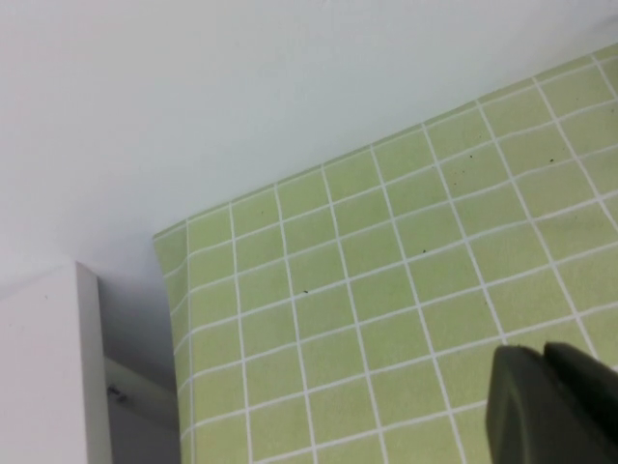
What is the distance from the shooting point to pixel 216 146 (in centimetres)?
52.4

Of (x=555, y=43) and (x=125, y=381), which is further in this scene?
(x=125, y=381)

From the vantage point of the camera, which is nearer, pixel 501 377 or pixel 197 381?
pixel 501 377

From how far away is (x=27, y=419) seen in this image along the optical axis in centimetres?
55.1

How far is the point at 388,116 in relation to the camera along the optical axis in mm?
531

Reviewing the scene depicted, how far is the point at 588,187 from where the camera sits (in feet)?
1.483

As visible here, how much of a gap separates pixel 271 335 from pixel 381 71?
0.239 metres

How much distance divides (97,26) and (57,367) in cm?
33.2

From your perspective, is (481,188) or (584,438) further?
(481,188)

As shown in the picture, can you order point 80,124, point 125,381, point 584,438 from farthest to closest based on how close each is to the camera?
point 125,381 → point 80,124 → point 584,438

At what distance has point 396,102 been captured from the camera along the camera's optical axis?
1.702 feet

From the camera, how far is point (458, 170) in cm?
50.7

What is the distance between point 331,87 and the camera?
491 millimetres

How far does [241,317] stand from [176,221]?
14.9 cm

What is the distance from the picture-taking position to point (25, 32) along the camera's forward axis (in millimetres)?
401

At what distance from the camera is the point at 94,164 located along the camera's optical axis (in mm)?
517

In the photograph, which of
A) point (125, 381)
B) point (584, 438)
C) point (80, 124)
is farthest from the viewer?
point (125, 381)

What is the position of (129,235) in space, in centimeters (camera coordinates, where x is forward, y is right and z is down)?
(60.9, -18.3, -0.5)

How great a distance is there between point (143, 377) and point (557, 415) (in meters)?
0.771

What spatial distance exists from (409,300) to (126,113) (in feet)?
0.894

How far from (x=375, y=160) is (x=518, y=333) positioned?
213 mm

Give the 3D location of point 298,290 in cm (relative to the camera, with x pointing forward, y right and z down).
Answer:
(50.5, -0.6, 4.4)

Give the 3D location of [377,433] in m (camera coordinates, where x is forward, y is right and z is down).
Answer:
(0.413, 0.050, 0.136)
